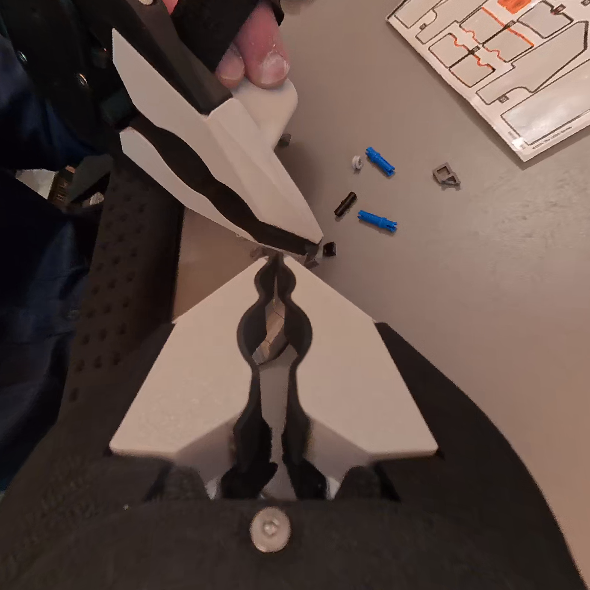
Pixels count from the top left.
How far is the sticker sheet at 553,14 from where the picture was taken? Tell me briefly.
Looks like 0.183 m.
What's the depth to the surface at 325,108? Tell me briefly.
Estimated at 0.248 m.
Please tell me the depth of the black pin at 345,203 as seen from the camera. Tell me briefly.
Close to 0.207 m.
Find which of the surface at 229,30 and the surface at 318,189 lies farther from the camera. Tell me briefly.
It would be the surface at 318,189.
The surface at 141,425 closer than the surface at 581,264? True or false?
True.
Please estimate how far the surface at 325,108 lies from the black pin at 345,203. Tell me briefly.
Around 0.089 m, point to point.
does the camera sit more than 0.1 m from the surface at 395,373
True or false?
False.
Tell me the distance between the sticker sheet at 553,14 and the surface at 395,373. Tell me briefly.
Close to 0.220 m.
